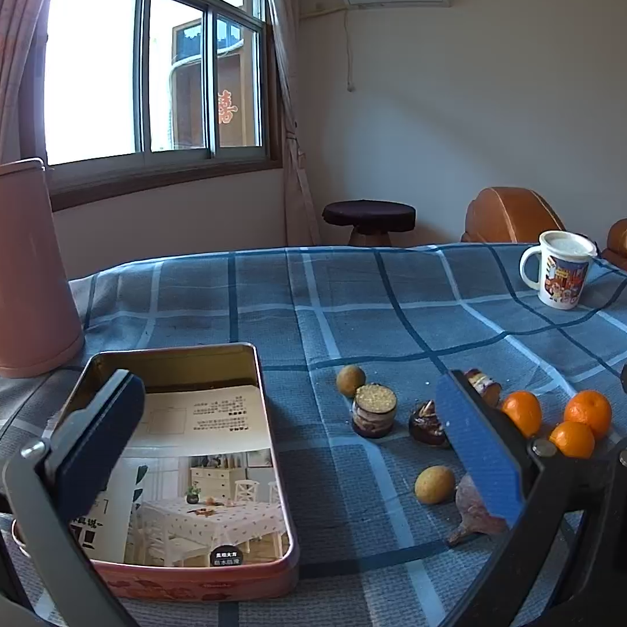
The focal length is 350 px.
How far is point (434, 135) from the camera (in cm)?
221.9
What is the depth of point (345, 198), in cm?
264.6
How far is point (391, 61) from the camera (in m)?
2.155
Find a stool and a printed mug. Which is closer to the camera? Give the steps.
Stool: at (372, 220), depth ≈ 208.2 cm
Printed mug: at (564, 254), depth ≈ 38.1 cm
Depths: 38.1 < 208.2
Closer to the camera: printed mug
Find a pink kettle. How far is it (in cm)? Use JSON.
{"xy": [24, 321], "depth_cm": 30.1}
